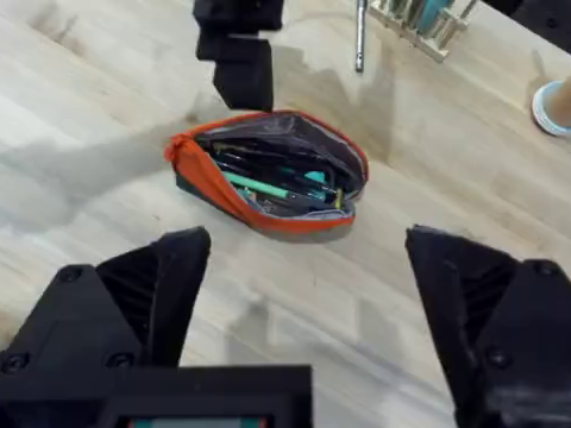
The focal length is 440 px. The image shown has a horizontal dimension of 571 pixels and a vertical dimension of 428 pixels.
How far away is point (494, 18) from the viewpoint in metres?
0.636

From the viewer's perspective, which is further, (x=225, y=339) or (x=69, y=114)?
(x=69, y=114)

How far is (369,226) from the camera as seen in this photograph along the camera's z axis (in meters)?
0.545

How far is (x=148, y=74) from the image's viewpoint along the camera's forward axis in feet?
1.838

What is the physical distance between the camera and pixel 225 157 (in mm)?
508

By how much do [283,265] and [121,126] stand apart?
261 mm

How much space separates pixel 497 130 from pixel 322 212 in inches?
11.86

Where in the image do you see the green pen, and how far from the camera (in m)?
(274,188), 0.506 m

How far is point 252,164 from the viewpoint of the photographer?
512mm

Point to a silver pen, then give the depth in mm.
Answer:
(359, 35), 600 mm

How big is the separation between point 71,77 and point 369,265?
43.5 centimetres

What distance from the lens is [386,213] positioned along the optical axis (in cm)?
55.1

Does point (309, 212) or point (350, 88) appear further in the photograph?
point (350, 88)

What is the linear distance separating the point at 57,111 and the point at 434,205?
484 mm

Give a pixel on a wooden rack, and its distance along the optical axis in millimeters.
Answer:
[419, 21], 567 millimeters

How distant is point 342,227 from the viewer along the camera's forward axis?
21.29 inches

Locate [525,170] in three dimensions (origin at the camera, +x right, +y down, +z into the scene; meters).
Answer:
(0.330, -0.060, 0.585)

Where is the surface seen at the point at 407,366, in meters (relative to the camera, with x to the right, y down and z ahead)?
(0.144, 0.181, 0.512)

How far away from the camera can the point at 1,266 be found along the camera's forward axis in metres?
0.493

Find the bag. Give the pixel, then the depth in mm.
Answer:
(264, 213), 478 mm
